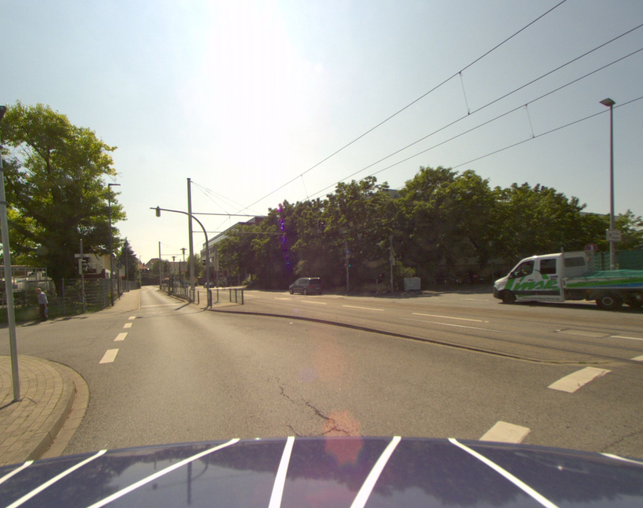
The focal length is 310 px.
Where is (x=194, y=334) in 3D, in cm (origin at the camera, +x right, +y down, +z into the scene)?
(-430, 268, 997)

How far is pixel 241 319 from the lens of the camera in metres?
13.4

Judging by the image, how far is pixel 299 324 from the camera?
37.8ft

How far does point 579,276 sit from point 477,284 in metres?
21.2

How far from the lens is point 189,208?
83.5 feet

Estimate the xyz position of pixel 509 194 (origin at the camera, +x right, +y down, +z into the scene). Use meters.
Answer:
(19.18, -5.99, 35.21)

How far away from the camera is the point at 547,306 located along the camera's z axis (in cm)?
1524

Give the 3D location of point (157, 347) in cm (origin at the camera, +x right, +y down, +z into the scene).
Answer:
(-447, 253, 794)

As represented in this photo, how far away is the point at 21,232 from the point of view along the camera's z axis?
67.2 ft

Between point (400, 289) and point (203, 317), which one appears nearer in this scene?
point (203, 317)

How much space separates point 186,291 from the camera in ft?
90.9

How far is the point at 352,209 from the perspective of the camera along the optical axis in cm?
2906

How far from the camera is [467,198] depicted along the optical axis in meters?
29.0

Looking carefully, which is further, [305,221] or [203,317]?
[305,221]

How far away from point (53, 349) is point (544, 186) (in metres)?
49.4

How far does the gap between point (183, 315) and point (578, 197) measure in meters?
52.6

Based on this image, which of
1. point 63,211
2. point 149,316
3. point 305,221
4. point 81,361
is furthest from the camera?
point 305,221

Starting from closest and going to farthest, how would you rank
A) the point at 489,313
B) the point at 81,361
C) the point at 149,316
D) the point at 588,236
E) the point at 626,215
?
the point at 81,361
the point at 489,313
the point at 149,316
the point at 588,236
the point at 626,215

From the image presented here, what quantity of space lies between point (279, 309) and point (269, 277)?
32.9m

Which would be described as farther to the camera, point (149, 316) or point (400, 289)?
point (400, 289)

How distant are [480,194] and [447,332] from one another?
80.2 feet

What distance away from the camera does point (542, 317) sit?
37.3ft

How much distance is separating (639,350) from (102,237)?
27748 mm
